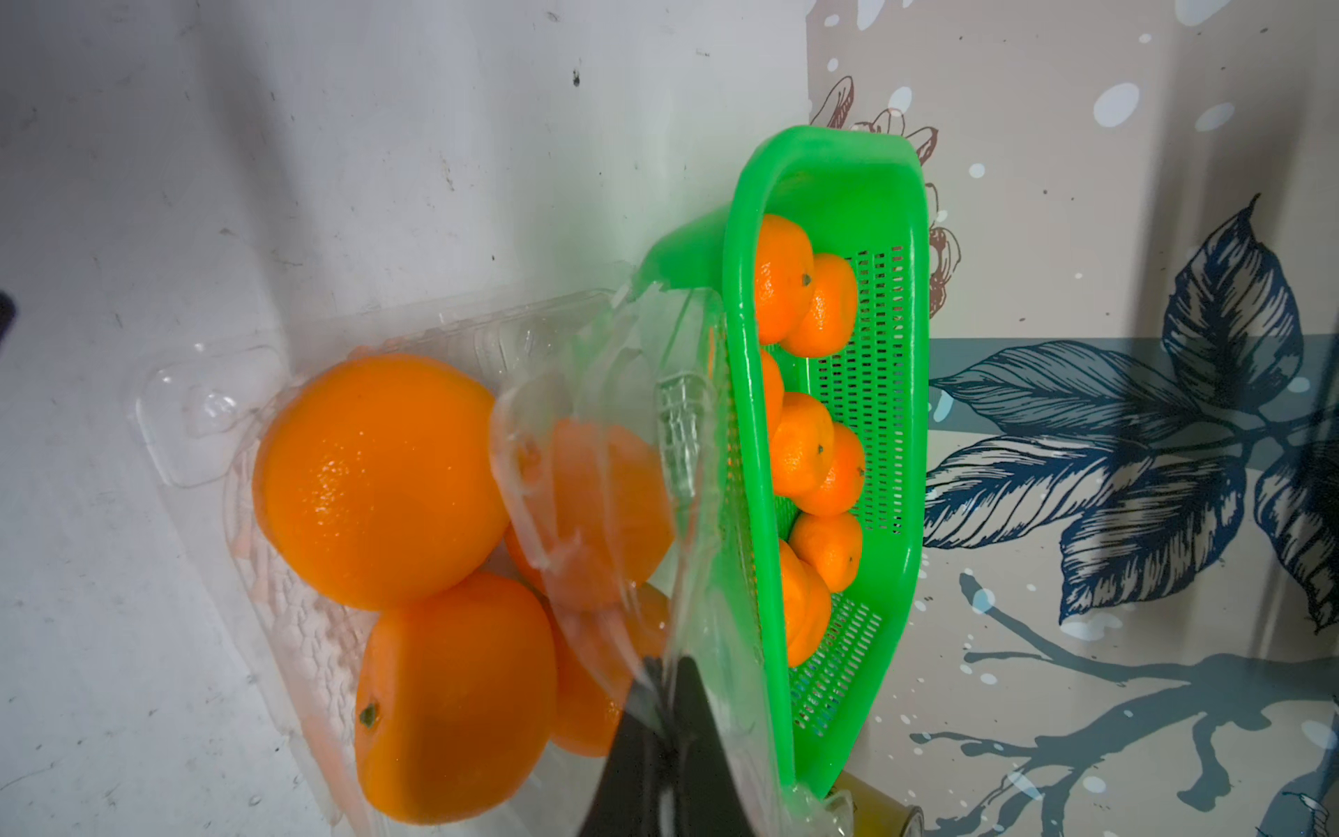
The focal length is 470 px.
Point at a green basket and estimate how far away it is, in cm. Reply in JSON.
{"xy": [876, 228], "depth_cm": 36.0}
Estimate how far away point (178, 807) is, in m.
0.147
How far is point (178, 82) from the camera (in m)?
0.132
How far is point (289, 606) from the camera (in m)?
0.163
